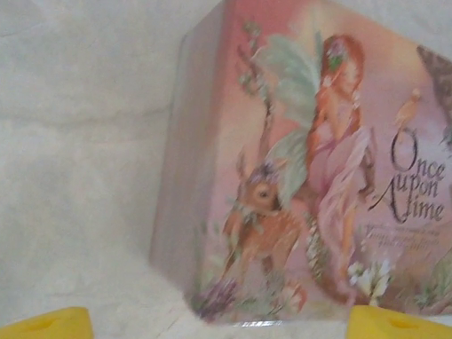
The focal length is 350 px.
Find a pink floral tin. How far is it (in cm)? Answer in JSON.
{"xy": [329, 177], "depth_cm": 19.5}
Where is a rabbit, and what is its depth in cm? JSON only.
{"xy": [448, 271], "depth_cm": 25.0}
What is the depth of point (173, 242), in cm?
20.3
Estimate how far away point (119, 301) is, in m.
0.23
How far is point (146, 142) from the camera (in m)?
0.24
